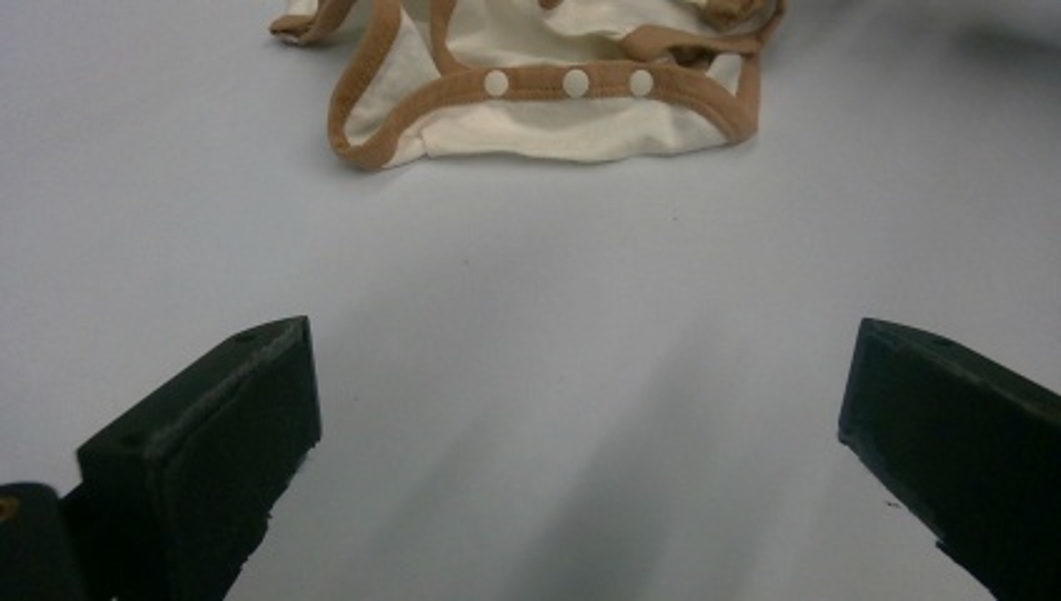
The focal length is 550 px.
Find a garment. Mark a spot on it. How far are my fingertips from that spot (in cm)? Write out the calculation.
Where the fingertips would meet: at (576, 336), depth ≈ 11.4 cm
Garment: at (571, 81), depth ≈ 19.1 cm
Forward = object depth - fingertip depth = 19.1 - 11.4 = 7.7 cm
Right of the fingertips ≈ 0.5 cm
Down from the fingertips ≈ -8.5 cm
Total distance = sqrt(forward^2 + right^2 + down^2) = sqrt(7.7^2 + 0.5^2 + (-8.5)^2) = 11.5 cm
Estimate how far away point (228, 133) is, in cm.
18.3
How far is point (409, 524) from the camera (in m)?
0.12
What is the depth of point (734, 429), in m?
0.15
